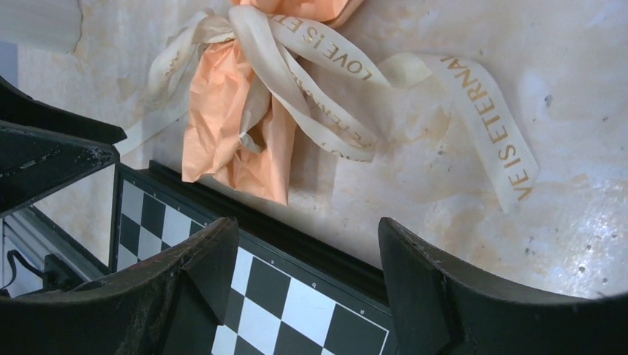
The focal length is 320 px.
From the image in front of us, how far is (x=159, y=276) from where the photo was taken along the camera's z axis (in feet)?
0.260

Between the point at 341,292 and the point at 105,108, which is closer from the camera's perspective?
the point at 341,292

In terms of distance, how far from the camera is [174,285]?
8.1cm

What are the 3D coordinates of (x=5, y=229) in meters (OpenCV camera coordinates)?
(-0.613, 0.099, 0.629)

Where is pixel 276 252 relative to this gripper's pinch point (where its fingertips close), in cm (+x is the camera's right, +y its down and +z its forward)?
(-2.2, 3.1, 7.6)

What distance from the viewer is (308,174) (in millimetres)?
250

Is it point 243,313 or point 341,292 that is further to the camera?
point 243,313

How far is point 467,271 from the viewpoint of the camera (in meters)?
0.085

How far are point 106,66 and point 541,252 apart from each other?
471mm

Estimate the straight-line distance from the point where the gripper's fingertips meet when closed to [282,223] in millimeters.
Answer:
121

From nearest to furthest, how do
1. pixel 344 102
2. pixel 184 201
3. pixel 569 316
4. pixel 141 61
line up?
pixel 569 316
pixel 344 102
pixel 184 201
pixel 141 61

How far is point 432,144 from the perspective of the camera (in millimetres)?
200

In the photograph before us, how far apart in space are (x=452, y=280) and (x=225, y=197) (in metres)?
0.246

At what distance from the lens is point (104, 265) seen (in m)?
0.439

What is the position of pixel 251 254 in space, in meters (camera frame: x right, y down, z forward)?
(-0.047, 0.055, 0.237)

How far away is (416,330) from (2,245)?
846 mm

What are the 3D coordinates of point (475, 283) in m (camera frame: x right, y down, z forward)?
(0.038, 0.025, 0.075)

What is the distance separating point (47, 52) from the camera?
46.7cm

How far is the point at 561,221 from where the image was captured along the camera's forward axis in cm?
16.9

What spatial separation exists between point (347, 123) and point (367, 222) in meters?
0.073

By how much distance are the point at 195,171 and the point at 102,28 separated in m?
0.278

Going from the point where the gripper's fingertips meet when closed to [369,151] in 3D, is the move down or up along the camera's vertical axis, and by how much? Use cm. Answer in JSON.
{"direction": "up", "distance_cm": 3.9}

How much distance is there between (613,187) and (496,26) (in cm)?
10.3

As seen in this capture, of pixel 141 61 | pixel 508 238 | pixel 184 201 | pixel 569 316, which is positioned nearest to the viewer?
pixel 569 316

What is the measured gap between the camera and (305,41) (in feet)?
0.612

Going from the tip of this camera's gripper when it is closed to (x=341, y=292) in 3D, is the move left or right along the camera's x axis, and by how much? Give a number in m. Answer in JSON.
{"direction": "right", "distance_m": 0.021}

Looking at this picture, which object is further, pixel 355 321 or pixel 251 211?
pixel 251 211
